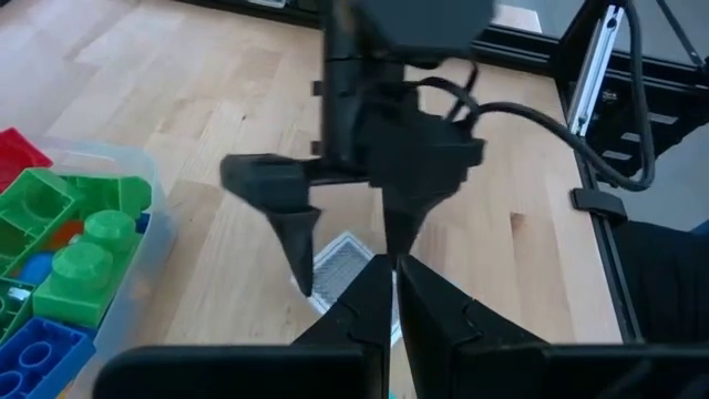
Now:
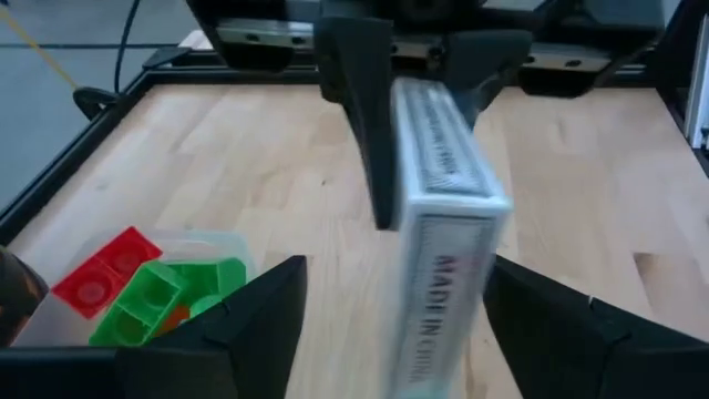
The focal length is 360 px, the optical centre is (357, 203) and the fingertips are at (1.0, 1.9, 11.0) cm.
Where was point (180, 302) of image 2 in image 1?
[72, 214]
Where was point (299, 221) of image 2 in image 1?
[215, 152]
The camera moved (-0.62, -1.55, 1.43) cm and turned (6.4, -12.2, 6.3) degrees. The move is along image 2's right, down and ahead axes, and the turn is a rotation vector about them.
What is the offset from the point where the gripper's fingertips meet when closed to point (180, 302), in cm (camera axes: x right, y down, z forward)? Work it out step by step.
In image 1: (72, 214)
Lens distortion: small
Corrected for the turn = (72, 214) rotated by (-6.4, 12.2, -6.3) degrees = (182, 275)
Shift in y = 275 - 302 = -27 px
Pixels from centre = 275 - 203 = 72 px
Depth = (focal length * move down - pixels from centre * move ahead) / shift = (360 * (-1.55) - 72 * 1.43) / (-27) = (-558 - 102.96) / (-27) = -660.96 / (-27) = 24.5 cm
Right of the camera: about -12.2 cm
Down from the camera: about 6.8 cm
From the fingertips = (right, down, depth) - fingertips = (-12.2, 6.8, 24.5) - (1.0, 1.9, 11.0) = (-13.2, 4.9, 13.5) cm
Would closing now pinch that exact spot? no
